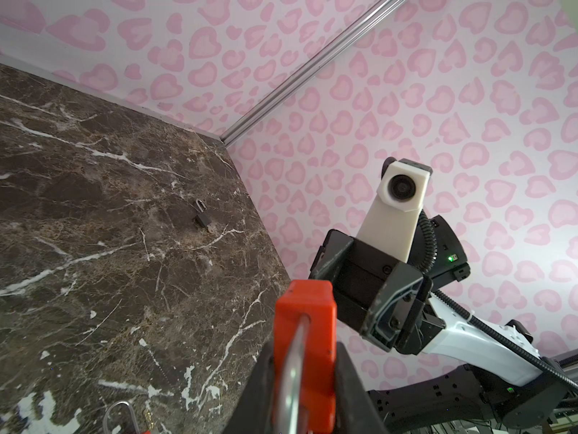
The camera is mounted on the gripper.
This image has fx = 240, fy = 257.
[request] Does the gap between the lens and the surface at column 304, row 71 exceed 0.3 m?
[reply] yep
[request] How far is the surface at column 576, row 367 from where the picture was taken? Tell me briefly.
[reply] Roughly 0.565 m.
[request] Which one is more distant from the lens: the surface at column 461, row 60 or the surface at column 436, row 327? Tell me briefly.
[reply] The surface at column 461, row 60 is farther.
